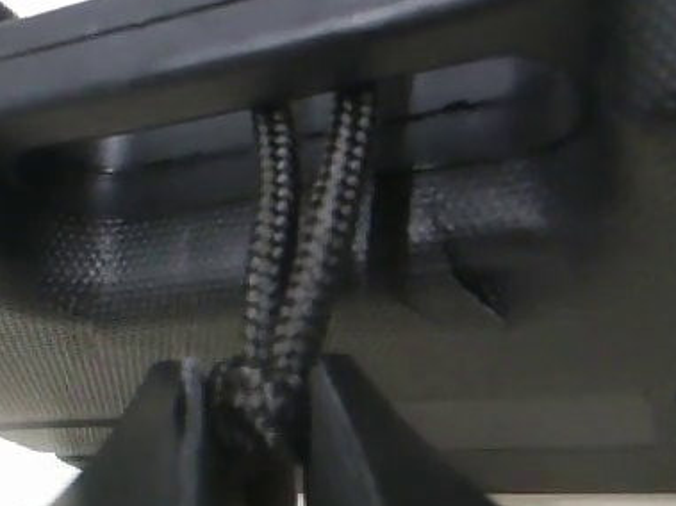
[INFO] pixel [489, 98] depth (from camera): 5.2 in.
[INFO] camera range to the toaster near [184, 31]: Not in the image.
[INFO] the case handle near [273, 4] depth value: 4.3 in.
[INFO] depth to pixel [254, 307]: 4.6 in.
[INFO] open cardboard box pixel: No open cardboard box in view.
